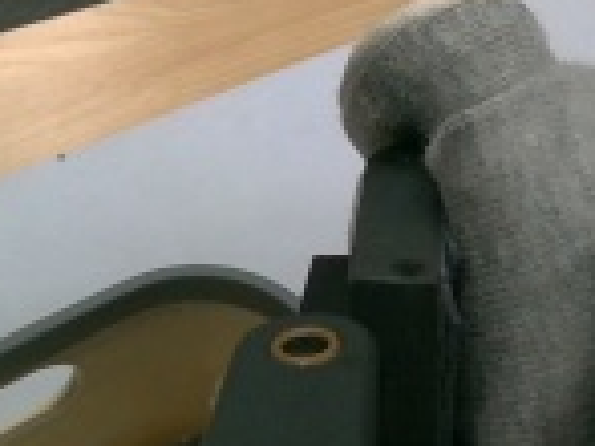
[INFO] proximity winner pixel <556, 403> vs pixel <216, 164>: pixel <556, 403>
[INFO] nearest to cam (pixel <532, 200>|pixel <180, 131>): pixel <532, 200>
[INFO] line length the grey garment seen at <540, 261> to pixel <180, 131>: 32.7 centimeters
[INFO] camera-to-grey garment seen at <540, 261> distance: 8.6 centimeters
